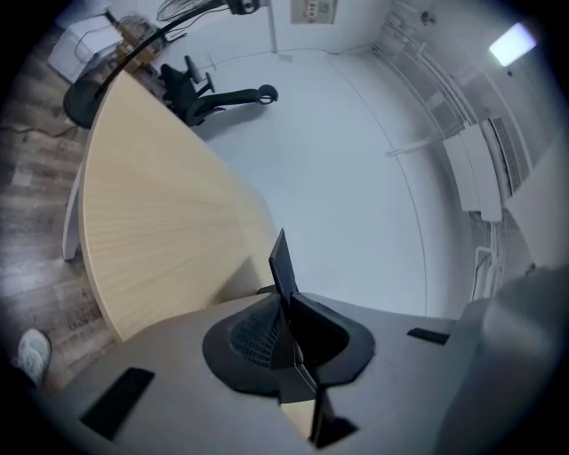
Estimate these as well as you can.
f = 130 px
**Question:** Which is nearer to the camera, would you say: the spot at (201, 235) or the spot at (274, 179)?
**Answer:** The spot at (201, 235).

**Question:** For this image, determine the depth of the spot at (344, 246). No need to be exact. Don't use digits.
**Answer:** One hundred six centimetres.

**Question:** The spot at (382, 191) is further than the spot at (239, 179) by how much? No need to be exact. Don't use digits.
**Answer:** Fifty-four centimetres.

